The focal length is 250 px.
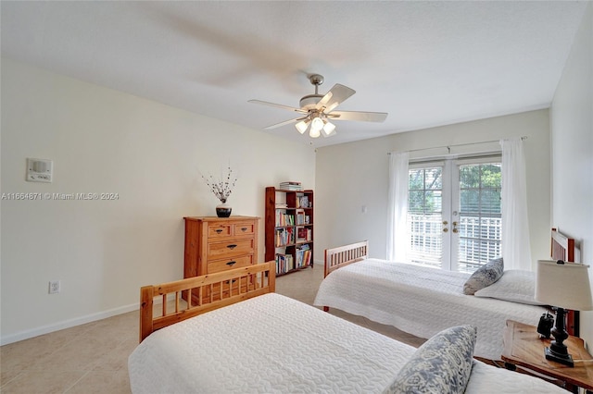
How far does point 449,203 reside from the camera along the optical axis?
3.61m

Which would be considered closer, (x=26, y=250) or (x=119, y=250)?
(x=26, y=250)

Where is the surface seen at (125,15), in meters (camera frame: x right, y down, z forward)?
(-1.09, -1.16, 1.59)

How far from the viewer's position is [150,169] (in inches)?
118

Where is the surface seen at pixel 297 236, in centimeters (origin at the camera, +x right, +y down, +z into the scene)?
(3, 73, 462)

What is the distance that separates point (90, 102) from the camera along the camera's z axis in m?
2.56

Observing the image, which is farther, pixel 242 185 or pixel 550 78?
pixel 242 185

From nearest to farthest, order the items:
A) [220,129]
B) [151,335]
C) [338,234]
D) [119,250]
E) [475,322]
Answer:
[151,335] < [475,322] < [119,250] < [220,129] < [338,234]

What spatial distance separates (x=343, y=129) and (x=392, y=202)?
1383mm

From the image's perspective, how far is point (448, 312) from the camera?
2049 millimetres

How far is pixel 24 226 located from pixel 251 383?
2.59 m

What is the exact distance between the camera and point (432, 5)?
1445 mm

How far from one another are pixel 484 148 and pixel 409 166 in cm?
97

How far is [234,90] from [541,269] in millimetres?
2725

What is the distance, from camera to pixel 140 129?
291cm

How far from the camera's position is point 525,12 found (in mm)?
1497

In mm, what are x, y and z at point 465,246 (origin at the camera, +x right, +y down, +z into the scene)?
(2349, 689, 3479)

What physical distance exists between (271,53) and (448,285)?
2.57m

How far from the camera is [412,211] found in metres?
3.96

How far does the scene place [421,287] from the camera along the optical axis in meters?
2.30

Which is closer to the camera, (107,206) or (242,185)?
(107,206)

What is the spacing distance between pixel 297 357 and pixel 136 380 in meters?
0.85

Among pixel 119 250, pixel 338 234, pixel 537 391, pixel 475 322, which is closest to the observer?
pixel 537 391
